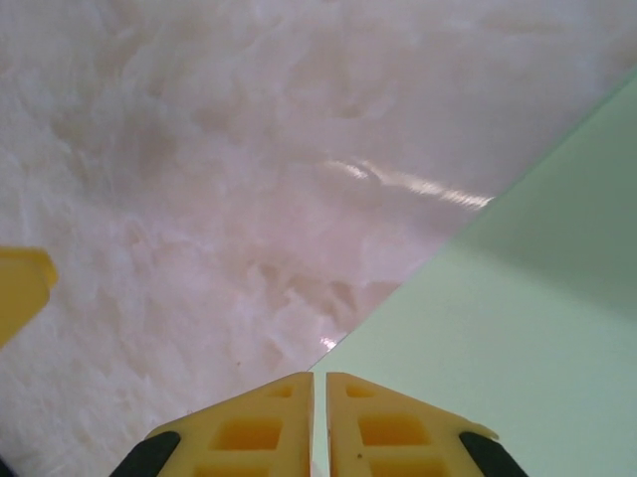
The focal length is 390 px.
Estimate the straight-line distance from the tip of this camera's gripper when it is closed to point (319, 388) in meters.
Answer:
0.081

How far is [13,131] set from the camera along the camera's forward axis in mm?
267

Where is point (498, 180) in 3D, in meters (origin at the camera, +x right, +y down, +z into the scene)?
(0.058, -0.020, 0.126)

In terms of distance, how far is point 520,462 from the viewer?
0.133 m

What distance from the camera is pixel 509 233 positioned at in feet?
0.413

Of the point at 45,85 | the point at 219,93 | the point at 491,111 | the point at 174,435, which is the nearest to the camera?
the point at 174,435

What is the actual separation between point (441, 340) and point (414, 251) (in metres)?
0.033

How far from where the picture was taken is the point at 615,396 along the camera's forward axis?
117 millimetres

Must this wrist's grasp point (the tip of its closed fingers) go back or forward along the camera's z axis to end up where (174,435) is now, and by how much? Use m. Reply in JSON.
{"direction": "back", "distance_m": 0.030}

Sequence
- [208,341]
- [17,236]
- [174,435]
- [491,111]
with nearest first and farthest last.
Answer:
[174,435]
[491,111]
[208,341]
[17,236]

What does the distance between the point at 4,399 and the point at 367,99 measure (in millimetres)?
387

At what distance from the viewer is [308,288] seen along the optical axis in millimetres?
166

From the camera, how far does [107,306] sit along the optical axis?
0.238 meters

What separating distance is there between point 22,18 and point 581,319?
1.113 ft

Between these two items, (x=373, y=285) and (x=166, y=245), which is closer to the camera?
(x=373, y=285)

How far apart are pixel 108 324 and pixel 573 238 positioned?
24.6cm

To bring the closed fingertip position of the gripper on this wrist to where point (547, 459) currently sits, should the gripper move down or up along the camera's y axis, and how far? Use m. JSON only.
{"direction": "down", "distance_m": 0.037}

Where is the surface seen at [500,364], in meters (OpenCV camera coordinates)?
(0.062, 0.041, 0.132)

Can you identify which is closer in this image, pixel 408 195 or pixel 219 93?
pixel 408 195

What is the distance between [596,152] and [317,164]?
0.093m

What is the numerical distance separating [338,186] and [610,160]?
87 mm

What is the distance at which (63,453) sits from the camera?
28.9 cm

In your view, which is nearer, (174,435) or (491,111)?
(174,435)

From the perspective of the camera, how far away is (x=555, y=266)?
0.121 meters

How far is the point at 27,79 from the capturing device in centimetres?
25.1

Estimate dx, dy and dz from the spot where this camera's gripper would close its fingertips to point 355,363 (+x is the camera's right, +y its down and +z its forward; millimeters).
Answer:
(14, 14, 66)

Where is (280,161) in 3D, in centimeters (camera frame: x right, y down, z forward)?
(-1.6, -3.4, 16.5)
